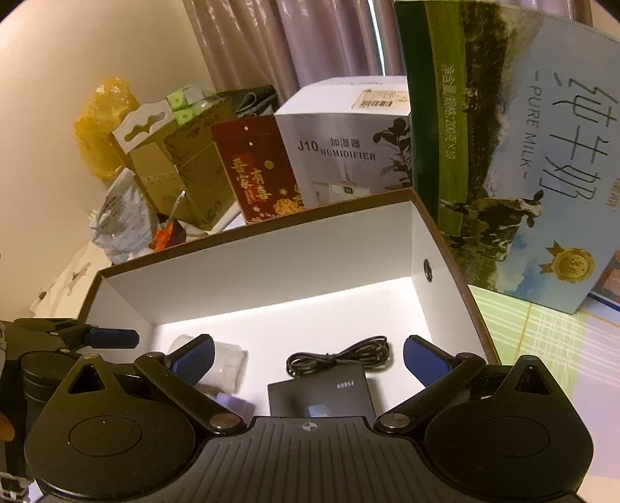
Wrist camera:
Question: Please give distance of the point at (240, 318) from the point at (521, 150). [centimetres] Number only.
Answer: 31.9

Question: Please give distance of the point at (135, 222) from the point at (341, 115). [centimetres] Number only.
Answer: 93.8

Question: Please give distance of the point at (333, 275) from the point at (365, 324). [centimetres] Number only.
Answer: 6.0

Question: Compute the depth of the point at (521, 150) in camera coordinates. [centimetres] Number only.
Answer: 15.0

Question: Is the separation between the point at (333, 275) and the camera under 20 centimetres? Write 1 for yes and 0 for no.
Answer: 0

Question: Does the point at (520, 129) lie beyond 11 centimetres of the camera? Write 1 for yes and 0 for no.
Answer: 1

